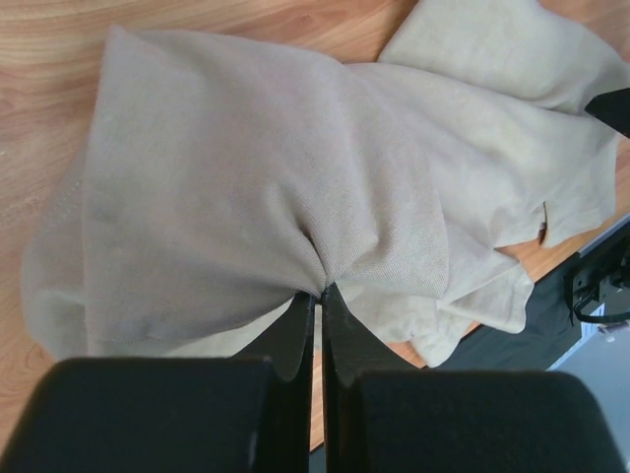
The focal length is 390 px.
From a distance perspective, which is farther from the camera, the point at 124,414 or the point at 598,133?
the point at 598,133

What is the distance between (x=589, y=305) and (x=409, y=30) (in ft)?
1.184

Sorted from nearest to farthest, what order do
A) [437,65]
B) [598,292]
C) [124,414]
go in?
[124,414] < [437,65] < [598,292]

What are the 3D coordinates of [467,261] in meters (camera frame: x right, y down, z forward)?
(0.101, 0.016, 0.267)

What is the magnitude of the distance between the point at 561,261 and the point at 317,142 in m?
0.332

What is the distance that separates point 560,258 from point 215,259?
0.356 metres

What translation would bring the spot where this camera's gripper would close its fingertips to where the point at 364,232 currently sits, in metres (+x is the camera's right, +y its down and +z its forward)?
(0.018, -0.023, 0.002)

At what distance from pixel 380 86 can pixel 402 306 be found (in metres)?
0.137

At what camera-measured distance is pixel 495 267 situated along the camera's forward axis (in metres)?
0.305

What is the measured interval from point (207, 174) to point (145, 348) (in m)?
0.075

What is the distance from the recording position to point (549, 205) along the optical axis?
32.0 centimetres

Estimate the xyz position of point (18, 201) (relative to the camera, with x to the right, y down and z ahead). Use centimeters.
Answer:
(-12.6, -1.6, 15.7)

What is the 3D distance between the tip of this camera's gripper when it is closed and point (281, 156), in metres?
0.055

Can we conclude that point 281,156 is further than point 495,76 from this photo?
No

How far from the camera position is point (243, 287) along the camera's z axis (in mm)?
147

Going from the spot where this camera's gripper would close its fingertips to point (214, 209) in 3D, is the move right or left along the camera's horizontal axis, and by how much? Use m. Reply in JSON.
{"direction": "left", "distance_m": 0.041}

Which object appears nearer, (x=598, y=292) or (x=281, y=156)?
(x=281, y=156)

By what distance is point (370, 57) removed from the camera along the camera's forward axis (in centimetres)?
21.6

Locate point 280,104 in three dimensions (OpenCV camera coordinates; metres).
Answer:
(-0.017, -0.054, 0.154)

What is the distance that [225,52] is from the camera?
15.4 centimetres

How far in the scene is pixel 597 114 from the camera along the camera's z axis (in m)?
0.270

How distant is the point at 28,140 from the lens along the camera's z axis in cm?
15.3

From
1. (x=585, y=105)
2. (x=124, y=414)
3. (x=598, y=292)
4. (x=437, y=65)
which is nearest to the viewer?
(x=124, y=414)

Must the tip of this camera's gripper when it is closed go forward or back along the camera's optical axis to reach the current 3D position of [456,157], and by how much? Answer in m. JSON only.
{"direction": "forward", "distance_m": 0.084}

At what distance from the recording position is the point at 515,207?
27.6cm

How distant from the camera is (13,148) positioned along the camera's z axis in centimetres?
15.2

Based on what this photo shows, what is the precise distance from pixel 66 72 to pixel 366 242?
0.139 meters
